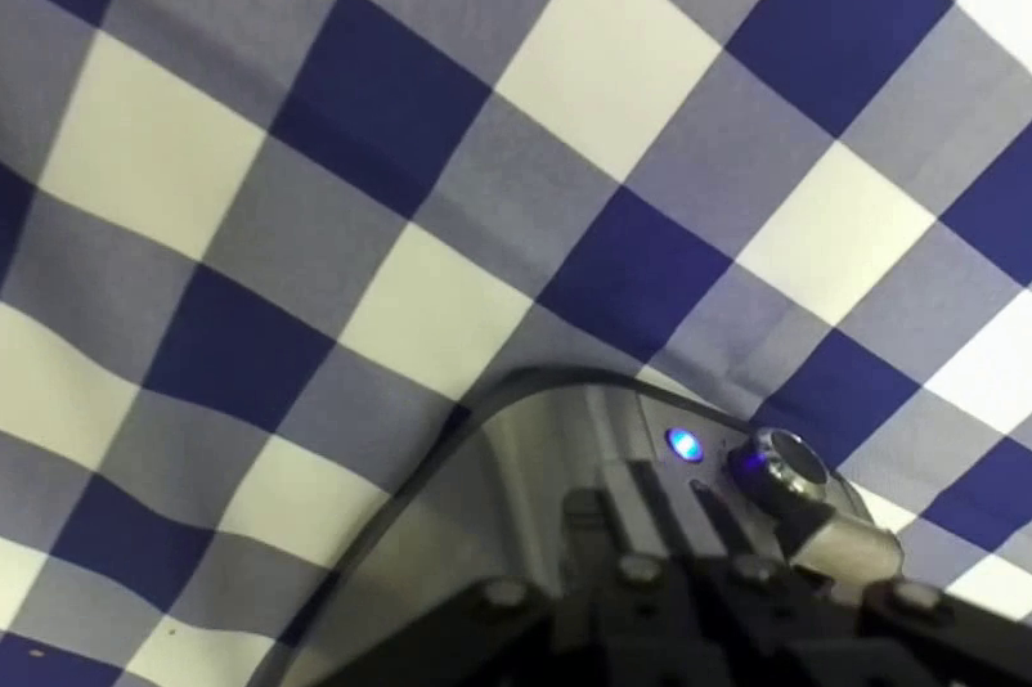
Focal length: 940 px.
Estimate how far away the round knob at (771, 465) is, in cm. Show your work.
Real size ≈ 2.2 cm
Edge pixels: (748, 442), (808, 502)
Apparent size = √((808 - 748)² + (502 - 442)²) = 85 px
Depth = focal length · real size / apparent size = 940 · 2.2 / 85 = 24.3 cm
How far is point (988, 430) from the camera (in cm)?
31.8
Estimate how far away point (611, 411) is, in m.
0.257
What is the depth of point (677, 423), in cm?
26.2
